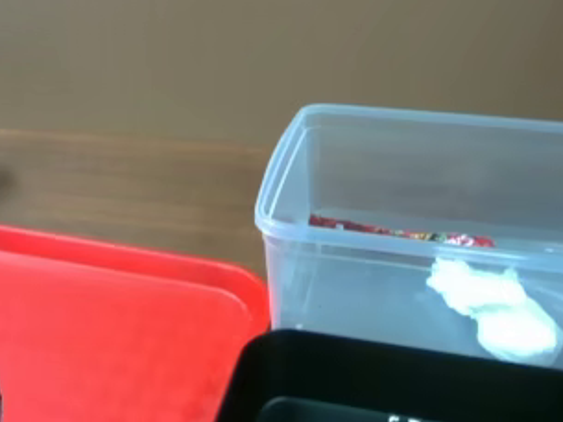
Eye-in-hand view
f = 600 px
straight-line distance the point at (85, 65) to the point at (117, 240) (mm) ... 244
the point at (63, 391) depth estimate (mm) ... 339
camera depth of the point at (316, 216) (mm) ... 436
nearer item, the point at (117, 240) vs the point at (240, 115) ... point at (117, 240)
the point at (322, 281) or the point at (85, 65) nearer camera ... point at (322, 281)
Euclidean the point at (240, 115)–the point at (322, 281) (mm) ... 352
